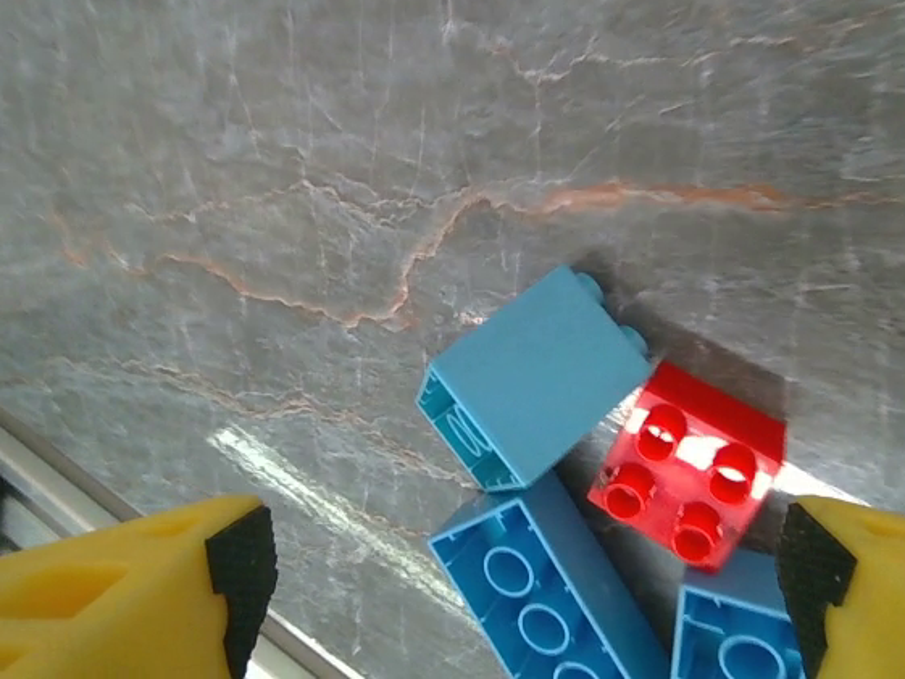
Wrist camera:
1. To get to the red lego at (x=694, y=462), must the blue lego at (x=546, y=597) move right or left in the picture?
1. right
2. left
1
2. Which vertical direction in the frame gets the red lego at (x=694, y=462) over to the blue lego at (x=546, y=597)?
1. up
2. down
2
